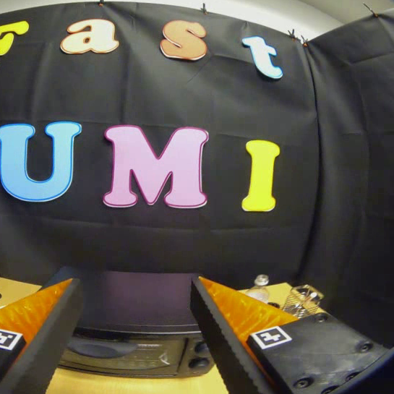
Is it the case that the dark toaster oven at pixel (133, 327) lies farther from the camera than the surface at (162, 108)? Return a boolean.

false

Give the 3D distance separating the dark toaster oven at pixel (133, 327) and the surface at (64, 98). [cm]

81.9 centimeters

How far are the surface at (225, 260) and the surface at (69, 191) from each other (cm)?

I'd say 64.4 centimeters.

Which one's nearer, the surface at (69, 191) or the surface at (181, 358)?

The surface at (181, 358) is the nearer one.

the camera and the surface at (74, 176) less than 200 centimeters apart? Return a boolean.

true

From this vantage point, how far off is the surface at (64, 98) (cm)?

That's 67.0 centimeters.

